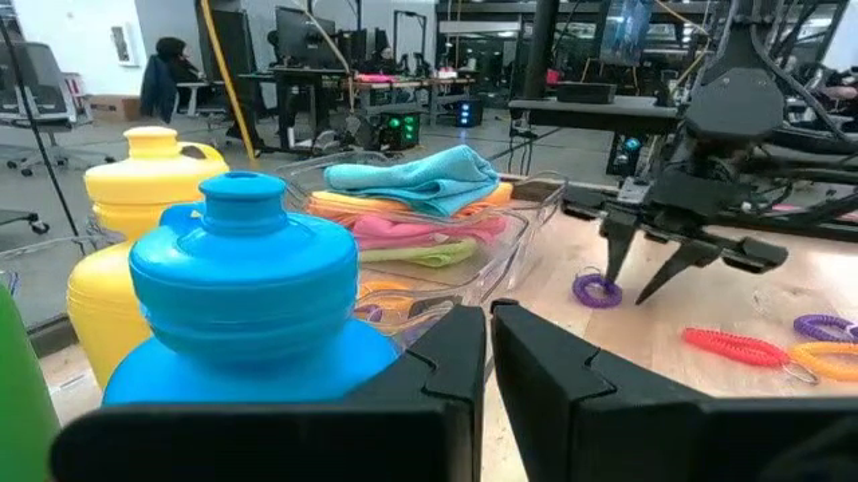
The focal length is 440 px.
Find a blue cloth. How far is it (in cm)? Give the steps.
Location: (439, 182)
Edge pixels: (356, 196), (497, 174)
Span in pixels = sqrt((497 - 356)^2 + (196 - 174)^2) = 143 px
Real span: about 14.0 cm
Depth = focal length * real span / span in pixels = 440 * 14.0 / 143 = 43.1 cm
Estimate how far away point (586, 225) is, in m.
0.540
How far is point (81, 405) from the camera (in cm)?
23.2
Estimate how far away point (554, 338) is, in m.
0.079
